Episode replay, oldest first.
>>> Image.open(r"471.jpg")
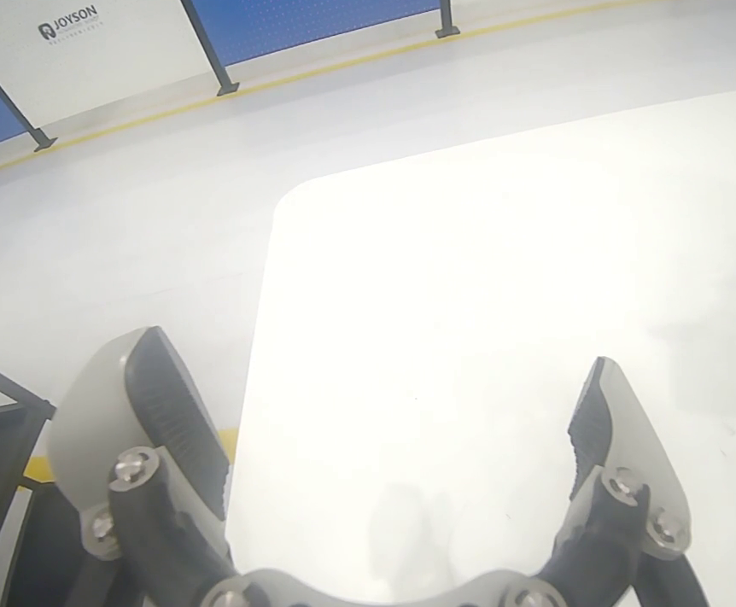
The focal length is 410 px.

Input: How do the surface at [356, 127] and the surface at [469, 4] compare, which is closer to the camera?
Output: The surface at [356, 127]
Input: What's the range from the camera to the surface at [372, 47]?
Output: Around 2.77 m
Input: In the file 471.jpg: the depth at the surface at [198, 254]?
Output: Around 1.79 m
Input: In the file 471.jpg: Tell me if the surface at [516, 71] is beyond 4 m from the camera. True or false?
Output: False
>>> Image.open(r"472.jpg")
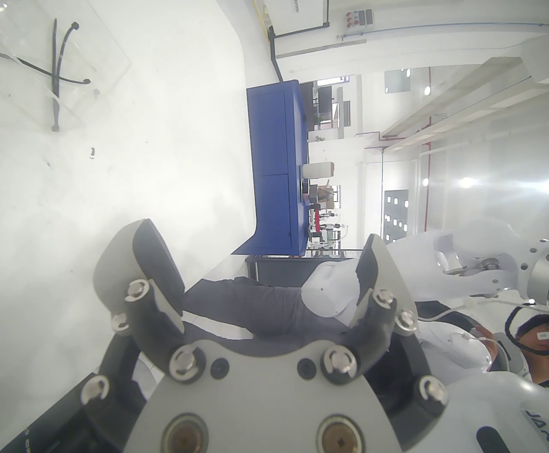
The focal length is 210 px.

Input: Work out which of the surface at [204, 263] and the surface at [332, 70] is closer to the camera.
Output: The surface at [204, 263]
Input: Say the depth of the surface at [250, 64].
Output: Around 2.81 m
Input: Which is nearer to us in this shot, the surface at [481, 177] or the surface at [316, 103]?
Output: The surface at [481, 177]
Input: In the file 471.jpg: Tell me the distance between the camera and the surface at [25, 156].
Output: Around 3.25 m
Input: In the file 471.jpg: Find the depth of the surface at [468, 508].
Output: Around 0.22 m
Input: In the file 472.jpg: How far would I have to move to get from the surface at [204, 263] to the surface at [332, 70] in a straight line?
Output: Around 5.13 m
